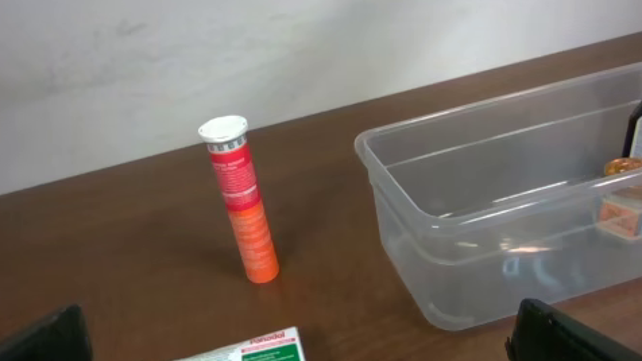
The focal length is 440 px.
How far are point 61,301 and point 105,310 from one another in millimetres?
53

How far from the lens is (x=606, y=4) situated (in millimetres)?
698

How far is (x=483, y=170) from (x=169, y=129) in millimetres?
425

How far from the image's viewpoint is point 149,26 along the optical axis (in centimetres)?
54.2

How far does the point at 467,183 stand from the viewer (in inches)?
15.14

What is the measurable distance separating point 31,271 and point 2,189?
0.786ft

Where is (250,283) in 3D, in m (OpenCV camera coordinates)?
(-0.059, 0.085, 0.361)

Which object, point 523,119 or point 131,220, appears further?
point 131,220

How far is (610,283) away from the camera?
304 millimetres

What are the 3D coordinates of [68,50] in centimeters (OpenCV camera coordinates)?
(-31.7, -16.3, 53.0)

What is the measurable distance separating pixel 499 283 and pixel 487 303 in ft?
0.06

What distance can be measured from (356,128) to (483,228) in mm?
359

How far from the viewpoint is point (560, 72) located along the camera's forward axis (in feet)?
2.10

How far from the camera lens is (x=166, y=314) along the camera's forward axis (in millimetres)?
345

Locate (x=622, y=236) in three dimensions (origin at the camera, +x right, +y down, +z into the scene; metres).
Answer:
(0.191, 0.035, 0.283)

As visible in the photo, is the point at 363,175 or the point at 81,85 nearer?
the point at 363,175

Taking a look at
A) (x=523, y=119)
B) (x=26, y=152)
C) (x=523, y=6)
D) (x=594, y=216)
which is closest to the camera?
(x=594, y=216)

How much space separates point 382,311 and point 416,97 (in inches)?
15.80

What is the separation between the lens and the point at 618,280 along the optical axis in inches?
12.04

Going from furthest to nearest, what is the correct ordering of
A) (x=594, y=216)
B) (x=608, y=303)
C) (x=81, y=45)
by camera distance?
(x=81, y=45) → (x=608, y=303) → (x=594, y=216)

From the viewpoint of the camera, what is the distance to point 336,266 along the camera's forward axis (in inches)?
14.37

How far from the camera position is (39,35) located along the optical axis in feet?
1.69

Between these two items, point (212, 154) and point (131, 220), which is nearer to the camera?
point (212, 154)
